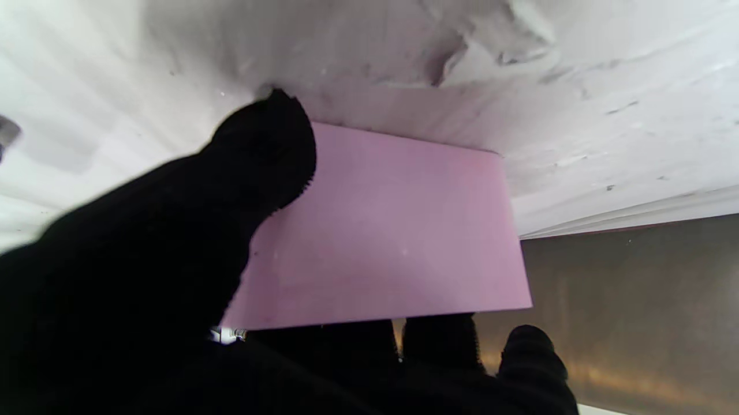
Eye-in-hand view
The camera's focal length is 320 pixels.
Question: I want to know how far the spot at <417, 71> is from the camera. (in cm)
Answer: 7.7 centimetres.

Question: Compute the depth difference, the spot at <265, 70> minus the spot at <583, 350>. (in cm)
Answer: -26.8 centimetres.

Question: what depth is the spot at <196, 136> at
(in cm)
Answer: 10.7 centimetres.

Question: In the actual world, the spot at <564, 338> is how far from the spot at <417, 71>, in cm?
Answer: 39.6 centimetres.

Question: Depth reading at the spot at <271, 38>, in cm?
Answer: 6.5 centimetres.

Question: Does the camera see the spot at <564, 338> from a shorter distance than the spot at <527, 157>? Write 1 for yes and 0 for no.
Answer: 0

